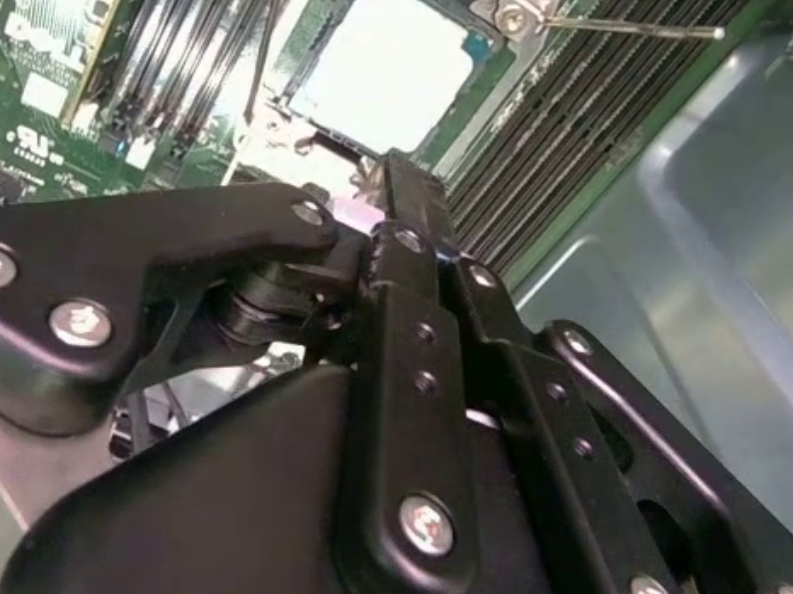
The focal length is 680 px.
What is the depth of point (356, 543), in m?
0.060
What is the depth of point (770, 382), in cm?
15.7
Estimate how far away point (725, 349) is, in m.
0.172
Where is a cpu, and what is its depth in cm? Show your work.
Pixel: (400, 67)
Endpoints: (350, 135), (430, 9)
Span in pixels = sqrt((430 - 350)^2 + (135 - 9)^2) = 149 px
True span ≈ 4.9 cm
Depth = focal length * true span / span in pixels = 680 * 4.9 / 149 = 22.4 cm
